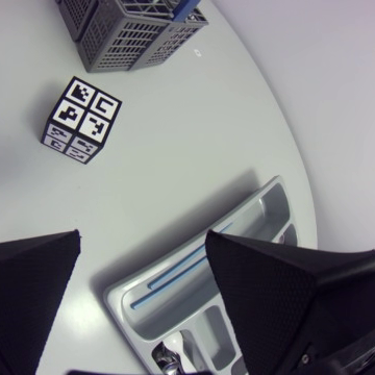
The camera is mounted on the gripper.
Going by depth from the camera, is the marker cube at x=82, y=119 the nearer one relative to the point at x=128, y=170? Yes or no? yes
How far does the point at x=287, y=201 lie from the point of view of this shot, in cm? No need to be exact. It's 42cm away.
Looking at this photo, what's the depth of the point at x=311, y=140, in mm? The camera is 636mm from the point at x=311, y=140.
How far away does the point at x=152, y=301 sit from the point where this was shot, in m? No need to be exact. 0.27m, roughly.
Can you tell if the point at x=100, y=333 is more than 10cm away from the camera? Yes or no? yes
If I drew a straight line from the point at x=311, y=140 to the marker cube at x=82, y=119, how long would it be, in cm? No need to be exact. Around 65cm, point to point.
